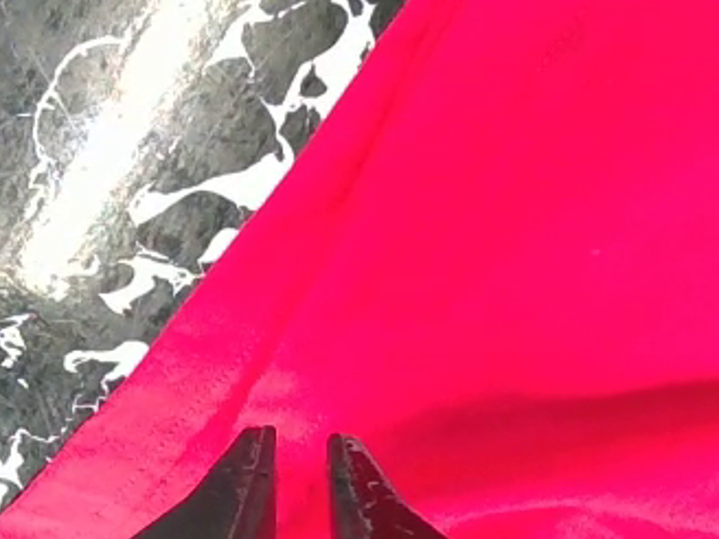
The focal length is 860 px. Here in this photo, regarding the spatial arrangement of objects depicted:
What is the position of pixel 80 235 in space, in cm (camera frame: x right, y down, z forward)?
(-5.5, -0.7, 16.6)

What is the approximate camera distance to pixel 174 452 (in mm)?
179

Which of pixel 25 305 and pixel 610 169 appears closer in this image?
pixel 610 169

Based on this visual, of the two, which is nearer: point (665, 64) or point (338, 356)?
point (665, 64)

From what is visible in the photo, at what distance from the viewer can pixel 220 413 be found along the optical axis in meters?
0.174

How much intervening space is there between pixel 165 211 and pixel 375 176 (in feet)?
0.135

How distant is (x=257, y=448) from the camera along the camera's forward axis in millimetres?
133

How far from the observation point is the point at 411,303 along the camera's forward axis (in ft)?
0.522

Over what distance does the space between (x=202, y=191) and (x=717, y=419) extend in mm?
106

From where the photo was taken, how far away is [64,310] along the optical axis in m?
0.171

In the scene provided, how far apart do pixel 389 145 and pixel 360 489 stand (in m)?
0.065

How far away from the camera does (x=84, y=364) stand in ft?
0.576

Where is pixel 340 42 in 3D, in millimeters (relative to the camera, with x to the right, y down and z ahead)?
(-3, -39, 151)

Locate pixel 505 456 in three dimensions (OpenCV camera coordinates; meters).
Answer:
(0.029, 0.037, 0.167)

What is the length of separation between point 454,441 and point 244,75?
0.263 ft

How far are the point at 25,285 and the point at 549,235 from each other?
0.103 metres

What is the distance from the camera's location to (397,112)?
15.1 centimetres

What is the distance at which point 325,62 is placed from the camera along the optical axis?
152mm

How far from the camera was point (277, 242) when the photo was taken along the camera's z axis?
16.3 centimetres
